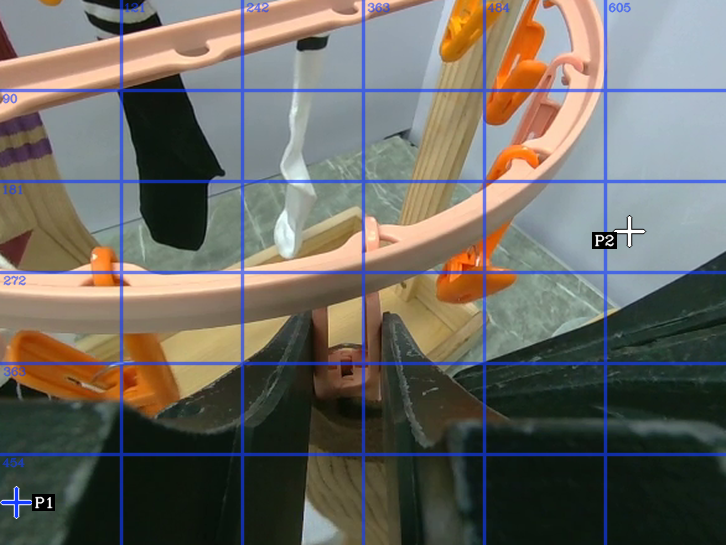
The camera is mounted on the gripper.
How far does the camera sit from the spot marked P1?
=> 3.1 centimetres
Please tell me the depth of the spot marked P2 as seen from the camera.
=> 67.4 centimetres
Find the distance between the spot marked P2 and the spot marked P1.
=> 76.1 centimetres
